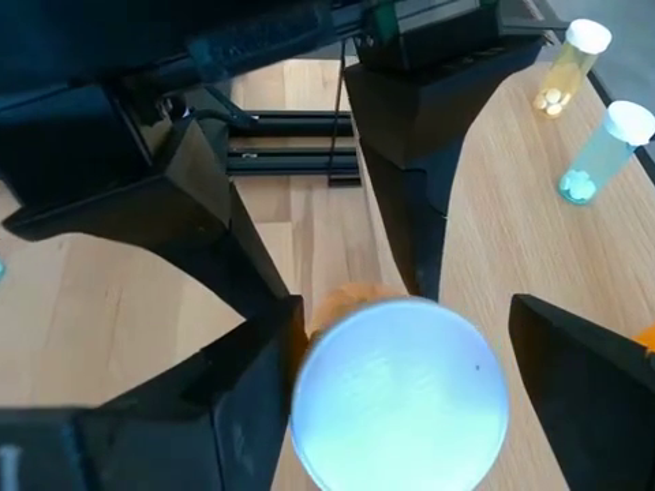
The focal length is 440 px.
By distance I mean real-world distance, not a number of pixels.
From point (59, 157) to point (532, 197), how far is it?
253 millimetres

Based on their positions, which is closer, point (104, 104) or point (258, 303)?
point (104, 104)

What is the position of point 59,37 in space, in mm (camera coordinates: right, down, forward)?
(-44, -34, 75)

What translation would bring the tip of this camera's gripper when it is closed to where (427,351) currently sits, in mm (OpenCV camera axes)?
(1, 5, -17)

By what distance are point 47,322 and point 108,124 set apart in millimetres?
334

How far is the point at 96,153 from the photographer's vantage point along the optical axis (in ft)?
0.284

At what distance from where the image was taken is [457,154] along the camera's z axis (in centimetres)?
11.7

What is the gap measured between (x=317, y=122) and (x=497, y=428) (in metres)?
0.415

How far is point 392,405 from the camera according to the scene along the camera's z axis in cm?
9.0

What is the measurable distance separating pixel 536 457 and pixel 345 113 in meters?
0.380

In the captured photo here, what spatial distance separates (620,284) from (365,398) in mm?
211

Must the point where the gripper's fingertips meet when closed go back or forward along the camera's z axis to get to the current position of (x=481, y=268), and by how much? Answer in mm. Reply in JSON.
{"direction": "forward", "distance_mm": 127}

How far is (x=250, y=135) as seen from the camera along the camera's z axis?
0.463m

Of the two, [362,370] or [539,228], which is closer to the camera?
[362,370]

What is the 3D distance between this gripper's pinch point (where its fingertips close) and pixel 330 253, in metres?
0.297

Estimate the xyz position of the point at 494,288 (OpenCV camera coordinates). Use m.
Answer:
(0.089, 0.023, 0.228)

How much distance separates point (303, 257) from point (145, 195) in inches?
12.13

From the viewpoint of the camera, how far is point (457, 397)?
90 millimetres

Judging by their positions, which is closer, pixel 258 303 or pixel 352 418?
pixel 352 418

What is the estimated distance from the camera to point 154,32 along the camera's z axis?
0.079 metres

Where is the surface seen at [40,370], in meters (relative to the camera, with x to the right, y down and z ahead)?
(-0.207, 0.090, 0.336)

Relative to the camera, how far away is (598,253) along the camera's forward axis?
0.244 meters

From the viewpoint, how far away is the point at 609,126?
0.228 m

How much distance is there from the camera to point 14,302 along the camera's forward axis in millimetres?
364

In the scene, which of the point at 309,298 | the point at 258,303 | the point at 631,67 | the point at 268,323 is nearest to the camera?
the point at 268,323

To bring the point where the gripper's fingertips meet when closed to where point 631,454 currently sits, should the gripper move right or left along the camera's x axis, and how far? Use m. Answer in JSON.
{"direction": "right", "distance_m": 0.026}

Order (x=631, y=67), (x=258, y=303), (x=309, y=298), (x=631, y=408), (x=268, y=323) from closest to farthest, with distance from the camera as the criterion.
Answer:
(x=631, y=408), (x=268, y=323), (x=258, y=303), (x=309, y=298), (x=631, y=67)
